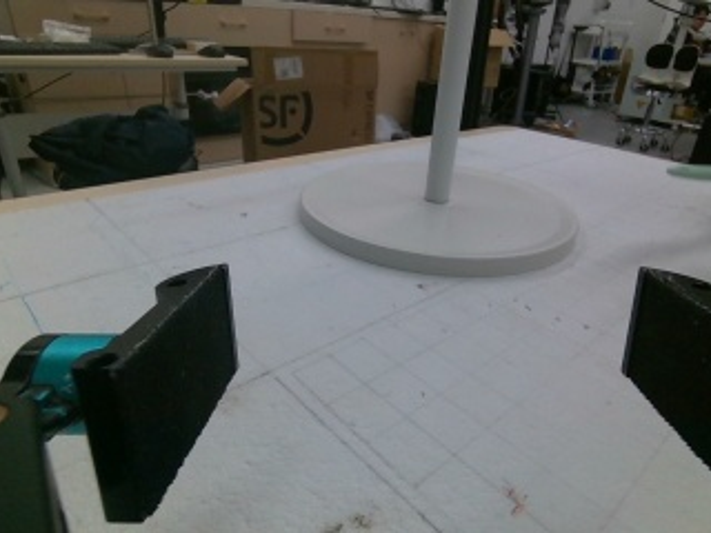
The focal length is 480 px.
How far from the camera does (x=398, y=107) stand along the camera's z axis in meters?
3.058

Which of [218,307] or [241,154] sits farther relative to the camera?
[241,154]

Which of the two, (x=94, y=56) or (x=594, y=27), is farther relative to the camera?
(x=594, y=27)

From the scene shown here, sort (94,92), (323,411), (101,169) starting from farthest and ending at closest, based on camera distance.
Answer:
(94,92), (101,169), (323,411)

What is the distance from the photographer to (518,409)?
189 mm

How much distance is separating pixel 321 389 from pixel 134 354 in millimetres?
136

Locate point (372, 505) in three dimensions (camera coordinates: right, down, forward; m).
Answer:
(0.005, 0.075, 0.151)

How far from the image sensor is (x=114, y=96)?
1.995m

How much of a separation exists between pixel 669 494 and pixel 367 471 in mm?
102

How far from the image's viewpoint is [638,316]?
91mm

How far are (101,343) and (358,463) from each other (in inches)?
4.39

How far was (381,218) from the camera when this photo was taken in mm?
335

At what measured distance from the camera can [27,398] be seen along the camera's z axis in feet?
0.209

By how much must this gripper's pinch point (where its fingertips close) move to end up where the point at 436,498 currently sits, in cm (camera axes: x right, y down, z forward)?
(1.0, 6.7, 4.0)

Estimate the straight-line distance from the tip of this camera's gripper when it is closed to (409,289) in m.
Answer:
0.160

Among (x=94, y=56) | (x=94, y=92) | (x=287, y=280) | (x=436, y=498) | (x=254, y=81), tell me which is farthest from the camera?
(x=94, y=92)

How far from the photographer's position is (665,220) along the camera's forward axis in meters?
0.388

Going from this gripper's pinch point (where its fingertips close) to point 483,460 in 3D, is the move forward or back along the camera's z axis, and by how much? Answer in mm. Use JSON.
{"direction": "forward", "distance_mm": 54}

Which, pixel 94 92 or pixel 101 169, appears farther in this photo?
pixel 94 92

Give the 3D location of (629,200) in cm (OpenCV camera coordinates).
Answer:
(25.5, -6.1, 43.2)

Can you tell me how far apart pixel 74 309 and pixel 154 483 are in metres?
0.203

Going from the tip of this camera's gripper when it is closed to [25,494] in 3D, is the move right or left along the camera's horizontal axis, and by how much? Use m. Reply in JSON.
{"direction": "left", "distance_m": 0.048}

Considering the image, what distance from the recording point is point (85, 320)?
0.773ft

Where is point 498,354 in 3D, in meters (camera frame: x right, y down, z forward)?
(0.067, 0.041, 0.221)

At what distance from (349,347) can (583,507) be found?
4.42 inches

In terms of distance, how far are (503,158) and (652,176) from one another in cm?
16.2

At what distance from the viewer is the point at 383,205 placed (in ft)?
1.178
